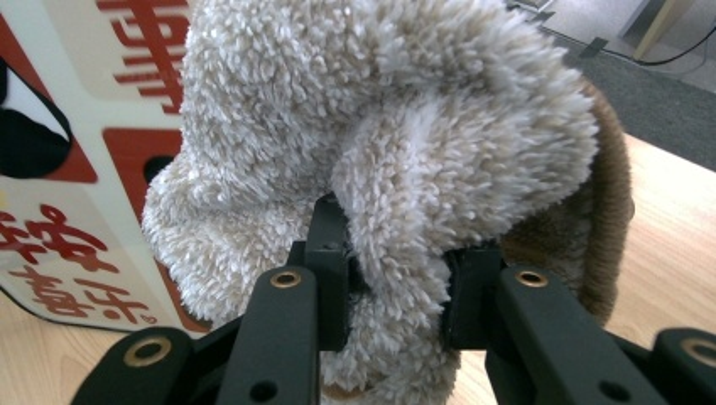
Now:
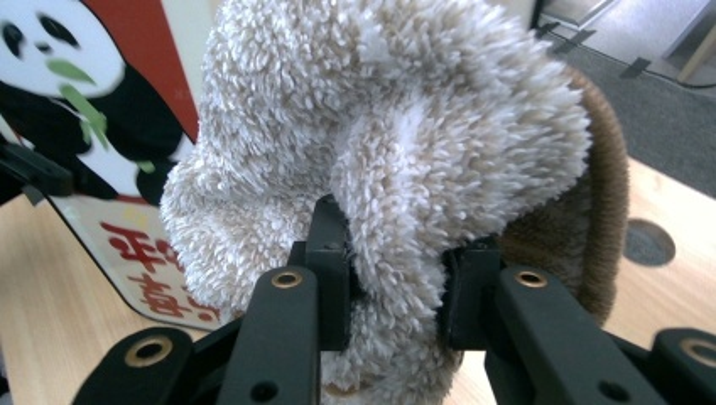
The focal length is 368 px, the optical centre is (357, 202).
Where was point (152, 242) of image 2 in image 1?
[21, 224]
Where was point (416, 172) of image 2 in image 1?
moved
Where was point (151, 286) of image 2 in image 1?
[39, 281]
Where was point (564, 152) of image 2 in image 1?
moved
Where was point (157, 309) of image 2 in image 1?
[56, 309]
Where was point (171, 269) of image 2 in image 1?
[54, 257]
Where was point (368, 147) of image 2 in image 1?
moved
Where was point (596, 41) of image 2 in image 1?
[555, 22]
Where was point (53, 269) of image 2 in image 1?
out of view
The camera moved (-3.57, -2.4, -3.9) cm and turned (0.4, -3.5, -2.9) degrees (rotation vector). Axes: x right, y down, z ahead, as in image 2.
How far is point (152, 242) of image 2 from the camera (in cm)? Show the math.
Match in image 1: (21, 224)
Lens distortion: small
With the camera's turn undone = (21, 224) rotated by (-0.4, 3.5, 2.9) degrees = (59, 210)
Disparity in x = 59 - 152 = -93 px
Pixels from centre = 59 - 357 = -298 px
Depth = (focal length · move right - pixels from centre · move ahead) / disparity = (368 · (-3.57) - (-298) · (-3.9)) / (-93) = (-1313.76 - 1162.2) / (-93) = -2475.96 / (-93) = 26.6 cm
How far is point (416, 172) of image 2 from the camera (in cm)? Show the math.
Match in image 1: it moved, so can't triangulate
Estimated depth ≈ 7.3 cm
